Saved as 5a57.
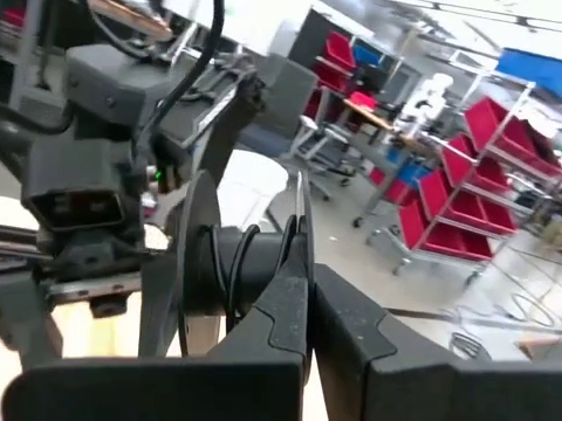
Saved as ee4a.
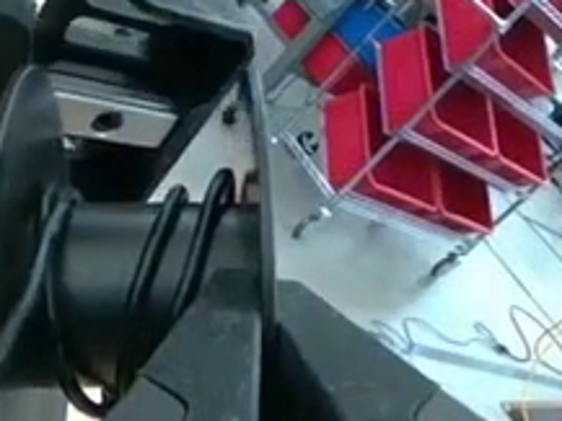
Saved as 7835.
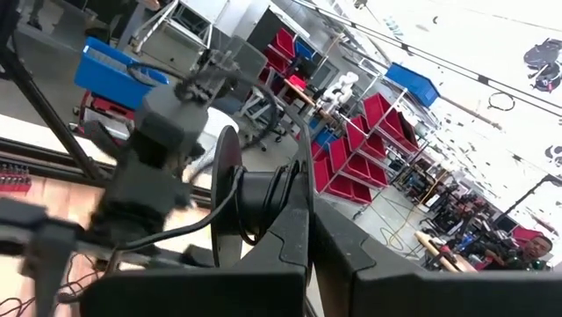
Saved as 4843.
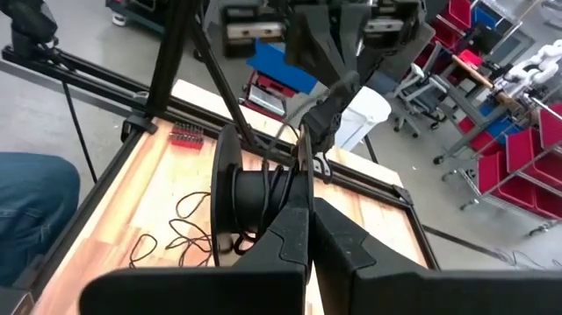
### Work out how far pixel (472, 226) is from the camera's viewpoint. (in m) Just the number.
2.7

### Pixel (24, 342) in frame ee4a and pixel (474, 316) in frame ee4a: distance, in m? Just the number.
4.1

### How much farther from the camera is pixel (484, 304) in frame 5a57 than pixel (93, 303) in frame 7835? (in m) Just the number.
3.5

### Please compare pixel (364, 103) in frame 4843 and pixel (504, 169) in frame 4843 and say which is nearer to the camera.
pixel (364, 103) in frame 4843

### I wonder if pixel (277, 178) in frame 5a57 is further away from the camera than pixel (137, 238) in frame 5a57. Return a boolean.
true

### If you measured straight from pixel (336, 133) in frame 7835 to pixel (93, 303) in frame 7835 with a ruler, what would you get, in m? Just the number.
3.7

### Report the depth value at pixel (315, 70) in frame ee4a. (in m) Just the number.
3.6

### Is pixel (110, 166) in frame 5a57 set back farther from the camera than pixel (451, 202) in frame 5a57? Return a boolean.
false

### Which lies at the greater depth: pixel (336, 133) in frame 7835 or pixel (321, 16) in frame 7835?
pixel (321, 16) in frame 7835

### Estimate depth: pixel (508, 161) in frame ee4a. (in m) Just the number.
3.7

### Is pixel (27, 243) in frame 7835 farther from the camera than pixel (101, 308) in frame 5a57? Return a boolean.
false

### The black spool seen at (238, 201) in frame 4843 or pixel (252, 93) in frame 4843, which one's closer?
black spool seen at (238, 201) in frame 4843

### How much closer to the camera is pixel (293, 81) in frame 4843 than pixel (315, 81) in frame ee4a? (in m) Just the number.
1.6

